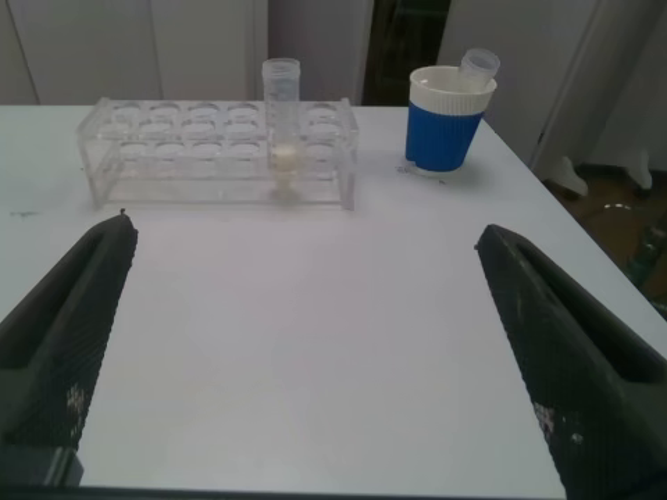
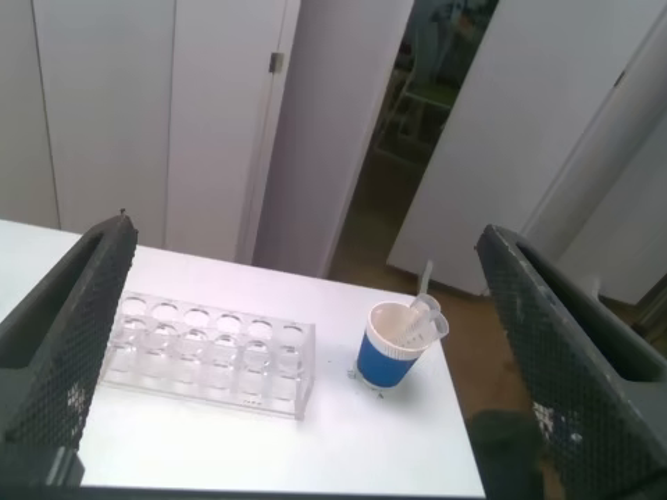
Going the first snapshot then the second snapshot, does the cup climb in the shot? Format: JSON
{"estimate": "no"}

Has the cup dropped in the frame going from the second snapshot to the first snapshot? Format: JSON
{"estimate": "no"}

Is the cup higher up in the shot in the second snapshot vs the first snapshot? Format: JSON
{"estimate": "no"}

